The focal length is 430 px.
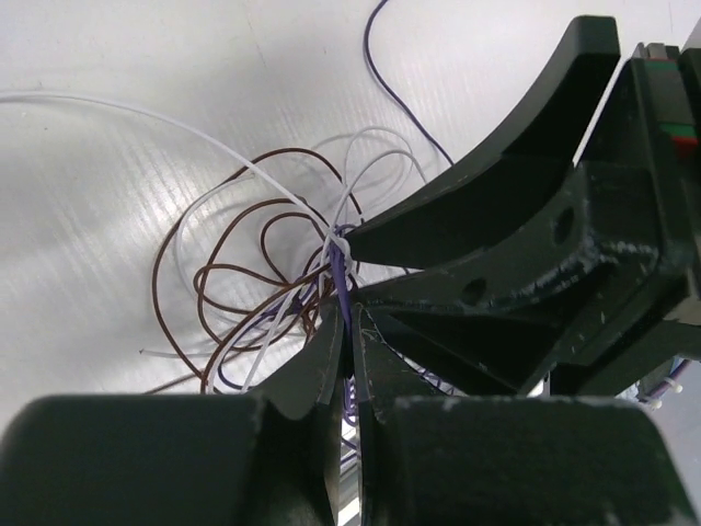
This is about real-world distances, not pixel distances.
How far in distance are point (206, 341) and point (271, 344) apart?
32 mm

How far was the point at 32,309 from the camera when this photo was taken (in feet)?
0.549

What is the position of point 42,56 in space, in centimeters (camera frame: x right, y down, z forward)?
(-11.0, -8.1, 16.0)

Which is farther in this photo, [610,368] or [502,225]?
[502,225]

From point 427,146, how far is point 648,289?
7.10 inches

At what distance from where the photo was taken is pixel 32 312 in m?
0.167

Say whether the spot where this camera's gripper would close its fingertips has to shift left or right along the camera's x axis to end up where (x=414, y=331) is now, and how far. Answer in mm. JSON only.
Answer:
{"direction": "right", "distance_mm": 29}

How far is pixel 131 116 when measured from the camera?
0.576 feet

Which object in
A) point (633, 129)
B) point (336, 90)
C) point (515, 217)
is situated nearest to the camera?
point (633, 129)

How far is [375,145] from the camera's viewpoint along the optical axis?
23.0 cm

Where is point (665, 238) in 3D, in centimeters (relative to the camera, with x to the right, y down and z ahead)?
(6.5, -0.7, 8.1)

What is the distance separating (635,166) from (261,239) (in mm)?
153

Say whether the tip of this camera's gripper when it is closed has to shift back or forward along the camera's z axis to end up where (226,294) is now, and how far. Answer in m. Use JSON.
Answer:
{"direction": "forward", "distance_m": 0.052}

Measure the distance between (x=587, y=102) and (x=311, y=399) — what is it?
0.371 ft

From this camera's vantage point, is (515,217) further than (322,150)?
No

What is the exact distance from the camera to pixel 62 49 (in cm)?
16.2

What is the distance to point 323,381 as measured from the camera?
0.084 meters

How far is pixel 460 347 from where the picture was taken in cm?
14.5

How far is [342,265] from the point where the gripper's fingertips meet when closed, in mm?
31

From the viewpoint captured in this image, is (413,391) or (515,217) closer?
(413,391)

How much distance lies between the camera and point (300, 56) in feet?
0.675

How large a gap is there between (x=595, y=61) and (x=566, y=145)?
25 millimetres

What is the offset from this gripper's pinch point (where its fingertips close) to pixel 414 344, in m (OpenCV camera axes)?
(0.029, 0.009, 0.004)

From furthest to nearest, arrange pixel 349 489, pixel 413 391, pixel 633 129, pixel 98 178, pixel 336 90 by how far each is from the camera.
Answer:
pixel 349 489
pixel 336 90
pixel 98 178
pixel 633 129
pixel 413 391

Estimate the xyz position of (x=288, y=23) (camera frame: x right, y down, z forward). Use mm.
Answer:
(-23, -118, 201)

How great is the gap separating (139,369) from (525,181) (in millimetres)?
174

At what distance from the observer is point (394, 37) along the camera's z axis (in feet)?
0.750
